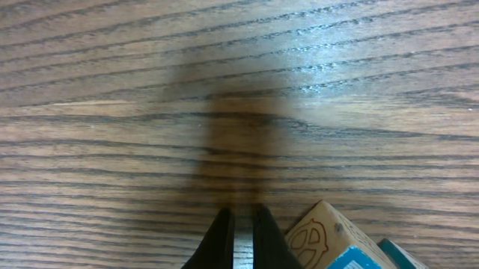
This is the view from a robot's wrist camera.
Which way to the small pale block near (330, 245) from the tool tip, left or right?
In the photo, the small pale block near (330, 245) is found to the right of the gripper.
